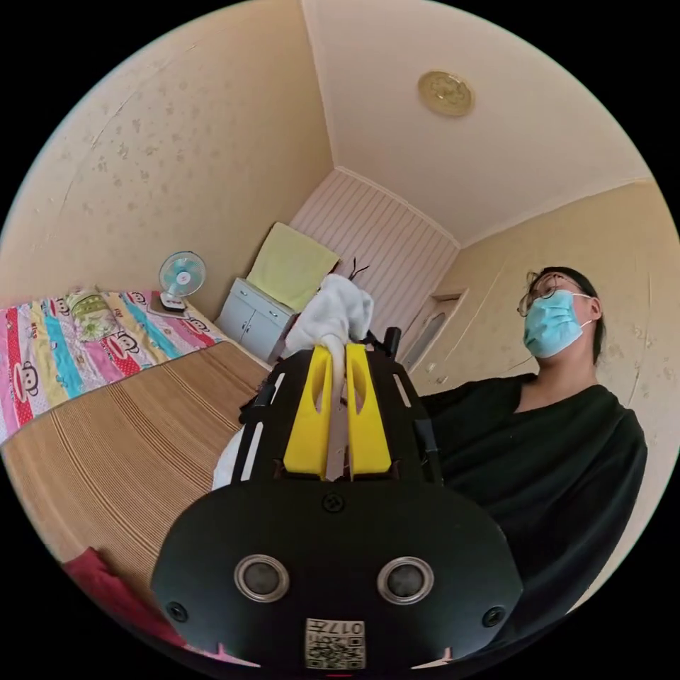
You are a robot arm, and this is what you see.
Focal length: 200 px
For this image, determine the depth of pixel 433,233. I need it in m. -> 2.91
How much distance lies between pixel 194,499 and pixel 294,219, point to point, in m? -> 3.60
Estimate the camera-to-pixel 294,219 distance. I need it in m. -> 2.87
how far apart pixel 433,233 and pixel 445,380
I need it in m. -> 2.73
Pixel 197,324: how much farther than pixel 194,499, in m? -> 0.98
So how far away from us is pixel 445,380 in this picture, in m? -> 1.50
